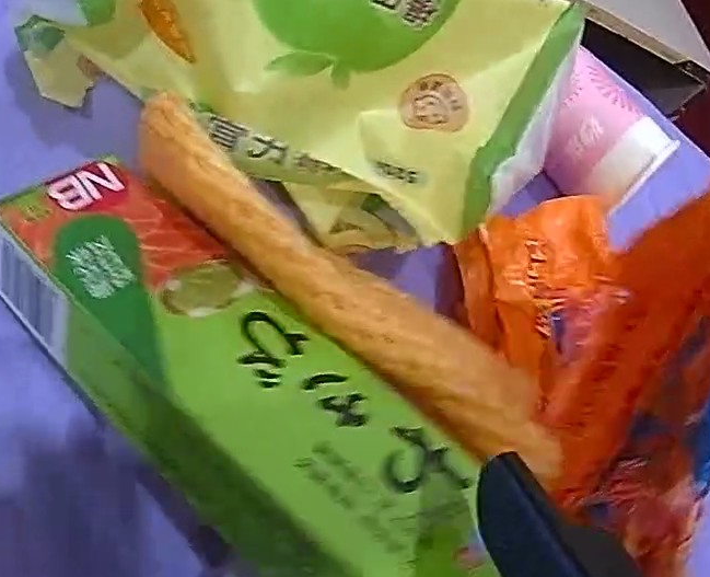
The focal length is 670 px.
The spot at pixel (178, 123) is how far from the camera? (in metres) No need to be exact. It's roughly 0.15 m from the lens.
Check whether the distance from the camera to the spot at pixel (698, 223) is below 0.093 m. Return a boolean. false
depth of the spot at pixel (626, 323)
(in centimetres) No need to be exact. 16 cm.
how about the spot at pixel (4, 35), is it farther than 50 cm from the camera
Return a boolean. false
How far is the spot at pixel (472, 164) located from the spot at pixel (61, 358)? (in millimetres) approx 117 mm
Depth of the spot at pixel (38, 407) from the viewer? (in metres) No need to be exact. The depth is 0.16 m.
